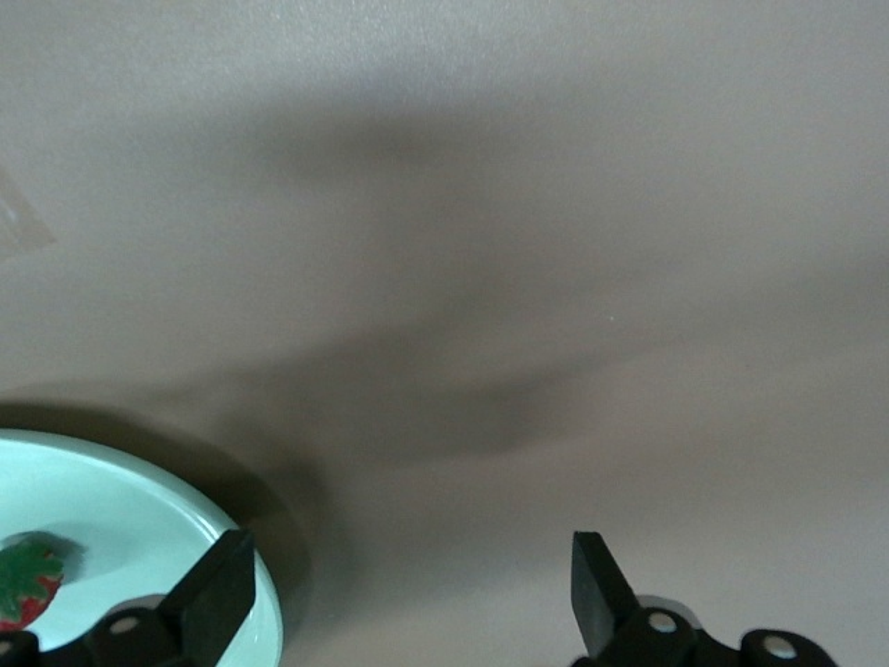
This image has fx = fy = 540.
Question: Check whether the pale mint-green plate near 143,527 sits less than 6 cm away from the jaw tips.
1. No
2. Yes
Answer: 1

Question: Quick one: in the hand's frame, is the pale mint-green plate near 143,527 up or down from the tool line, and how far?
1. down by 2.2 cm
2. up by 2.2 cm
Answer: 1

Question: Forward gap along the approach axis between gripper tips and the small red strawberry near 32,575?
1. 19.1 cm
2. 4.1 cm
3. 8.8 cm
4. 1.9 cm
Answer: 2

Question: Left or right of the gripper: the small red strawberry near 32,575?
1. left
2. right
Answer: 1

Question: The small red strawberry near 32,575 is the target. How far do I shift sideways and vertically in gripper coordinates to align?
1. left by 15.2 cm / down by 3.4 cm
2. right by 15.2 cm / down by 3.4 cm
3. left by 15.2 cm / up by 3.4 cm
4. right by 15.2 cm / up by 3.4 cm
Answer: 1

